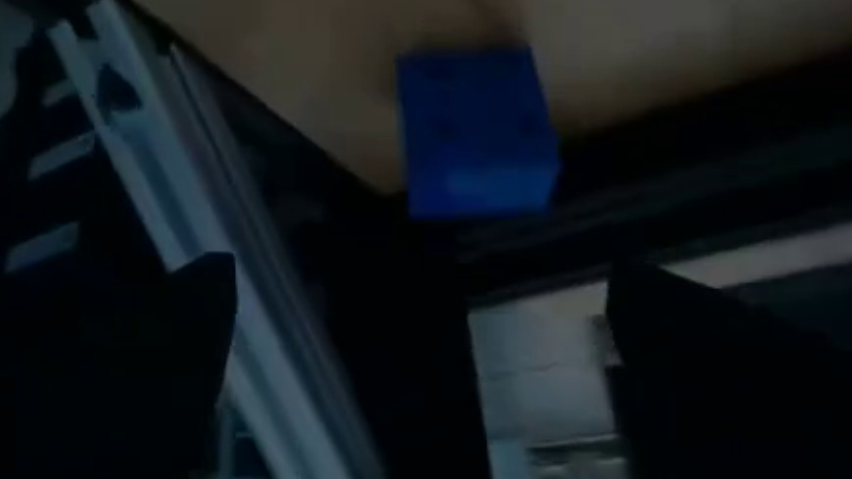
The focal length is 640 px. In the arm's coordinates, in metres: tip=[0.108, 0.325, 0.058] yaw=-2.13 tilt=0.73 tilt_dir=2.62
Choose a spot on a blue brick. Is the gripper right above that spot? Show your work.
Blue brick: pixel (481, 136)
Spot straight below the gripper: (409, 29)
Error right in the picture ≈ 0.014 m
Error up in the picture ≈ -0.009 m
Picture right, in the arm's axes = (cos(yaw), sin(yaw)) = (cos(-2.13), sin(-2.13)) = (-0.531, -0.848)
Picture up, in the arm's axes = (-sin(yaw), cos(yaw)) = (0.848, -0.531)
Move = error right · picture right + error up · picture up = 0.014 · (-0.531, -0.848) + (-0.009) · (0.848, -0.531) = (-0.015, -0.007) m
Goal = tip + move = (0.108, 0.325) + (-0.015, -0.007) = (0.093, 0.318) m
Distance to move = √((-0.015)² + (-0.007)²) = 0.017 m
Lined up (within 0.02 m)? 0.017 < 0.02, so yes
